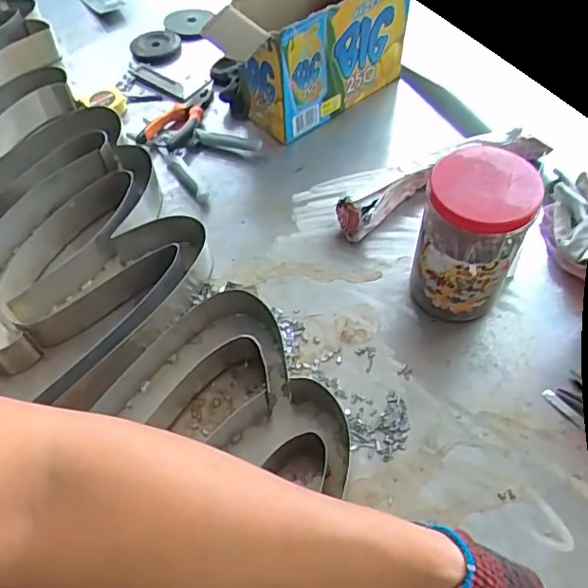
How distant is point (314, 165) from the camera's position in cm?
84.6

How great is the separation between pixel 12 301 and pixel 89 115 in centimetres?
33.7

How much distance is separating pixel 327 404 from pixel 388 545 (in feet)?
0.846

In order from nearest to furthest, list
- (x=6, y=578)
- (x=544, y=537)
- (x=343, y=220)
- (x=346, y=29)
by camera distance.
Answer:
(x=6, y=578), (x=544, y=537), (x=343, y=220), (x=346, y=29)

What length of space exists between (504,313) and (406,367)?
0.137m

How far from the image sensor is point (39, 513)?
0.252 metres

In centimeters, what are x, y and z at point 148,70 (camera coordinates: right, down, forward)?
(-23.4, -35.9, 91.3)

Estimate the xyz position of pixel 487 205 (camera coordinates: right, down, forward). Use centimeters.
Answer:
(17.8, -8.1, 52.2)

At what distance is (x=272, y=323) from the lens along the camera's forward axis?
63.4cm

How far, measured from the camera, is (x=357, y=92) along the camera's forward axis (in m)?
0.874

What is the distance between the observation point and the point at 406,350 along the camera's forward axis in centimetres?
61.9

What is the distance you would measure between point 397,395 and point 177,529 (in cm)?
35.6

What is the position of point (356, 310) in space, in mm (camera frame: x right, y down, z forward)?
(71, 19, 651)

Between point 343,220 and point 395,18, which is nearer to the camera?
point 343,220

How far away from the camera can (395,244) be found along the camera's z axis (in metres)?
0.710

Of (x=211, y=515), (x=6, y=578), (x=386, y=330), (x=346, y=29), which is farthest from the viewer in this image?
(x=346, y=29)

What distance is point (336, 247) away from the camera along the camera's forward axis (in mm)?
719

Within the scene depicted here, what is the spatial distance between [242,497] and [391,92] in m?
0.765

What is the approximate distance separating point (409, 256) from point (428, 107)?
1.088ft

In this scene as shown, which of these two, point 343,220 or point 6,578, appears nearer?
point 6,578

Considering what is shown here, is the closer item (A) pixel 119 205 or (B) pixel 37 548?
(B) pixel 37 548

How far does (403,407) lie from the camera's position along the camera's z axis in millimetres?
585

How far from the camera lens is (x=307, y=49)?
2.475 feet
